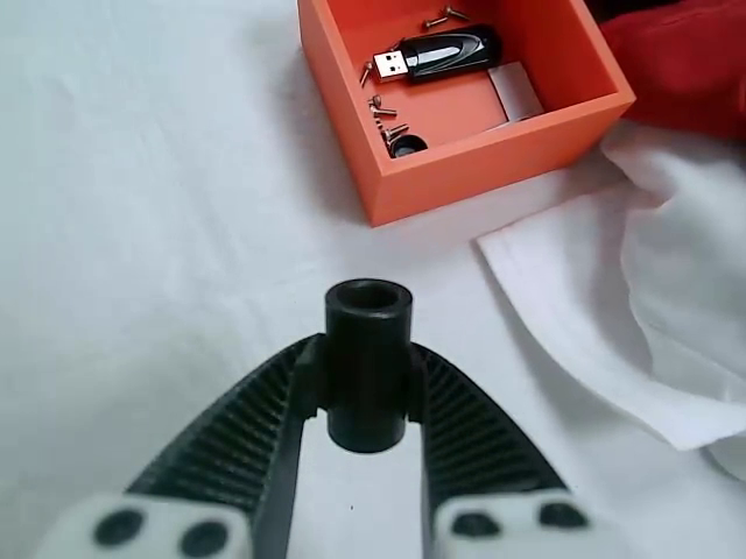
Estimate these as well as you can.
### What distance is the USB stick from the camera at, in cm? Reply in plain English.
By my estimate, the USB stick is 24.4 cm from the camera.

### How far should the jaws open to grab the USB stick, in cm? Reply in plain English.
The physical width of the USB stick comes out to 2.0 cm.

### What is the true length of the USB stick, not its size in pixels, in cm? Reply in plain English.
At its longest, the USB stick measures roughly 6.1 cm.

